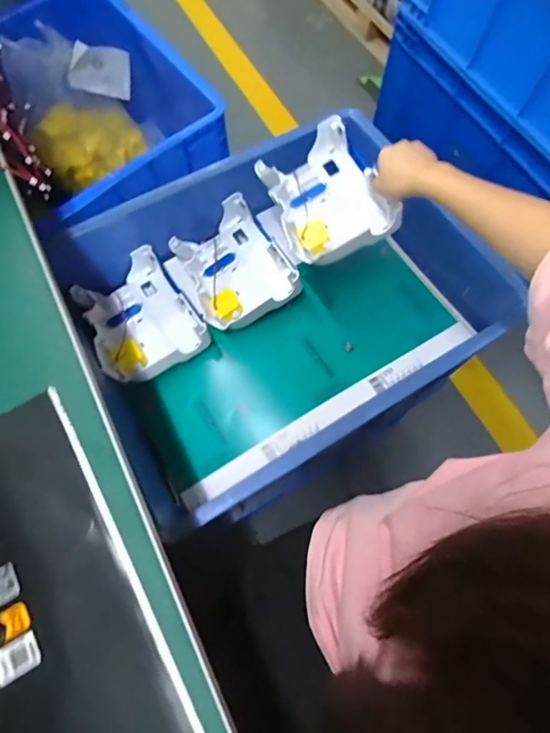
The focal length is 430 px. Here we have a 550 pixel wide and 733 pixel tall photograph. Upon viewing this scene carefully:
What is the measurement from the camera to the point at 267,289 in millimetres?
633

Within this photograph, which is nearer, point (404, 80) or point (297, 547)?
point (297, 547)

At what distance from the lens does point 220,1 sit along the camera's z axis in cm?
155.1

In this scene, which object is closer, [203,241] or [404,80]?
[203,241]

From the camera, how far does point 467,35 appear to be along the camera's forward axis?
0.668m

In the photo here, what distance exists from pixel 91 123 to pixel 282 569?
2.684 ft

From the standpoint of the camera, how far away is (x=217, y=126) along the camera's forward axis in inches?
25.10

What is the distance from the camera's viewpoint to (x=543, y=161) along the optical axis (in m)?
0.656

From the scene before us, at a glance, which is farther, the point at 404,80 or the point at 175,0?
the point at 175,0

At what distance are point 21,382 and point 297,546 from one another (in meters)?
0.428

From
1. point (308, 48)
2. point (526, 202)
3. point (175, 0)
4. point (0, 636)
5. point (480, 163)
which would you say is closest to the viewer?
point (0, 636)

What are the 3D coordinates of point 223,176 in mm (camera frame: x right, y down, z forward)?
(-77, -285, 641)

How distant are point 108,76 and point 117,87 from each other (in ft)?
0.069

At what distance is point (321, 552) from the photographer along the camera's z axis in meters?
0.432

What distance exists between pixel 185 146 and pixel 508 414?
1055mm

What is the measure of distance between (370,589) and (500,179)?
0.717 m

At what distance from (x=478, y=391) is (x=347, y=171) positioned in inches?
31.95

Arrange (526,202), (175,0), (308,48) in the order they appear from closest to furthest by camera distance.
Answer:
(526,202) < (308,48) < (175,0)

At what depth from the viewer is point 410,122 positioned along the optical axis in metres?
0.846

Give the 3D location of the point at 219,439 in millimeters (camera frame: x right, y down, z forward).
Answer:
(-77, 101, 594)

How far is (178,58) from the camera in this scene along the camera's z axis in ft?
2.143

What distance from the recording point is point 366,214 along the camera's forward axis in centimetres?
59.9

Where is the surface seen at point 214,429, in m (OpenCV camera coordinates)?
(-0.084, 0.087, 0.597)
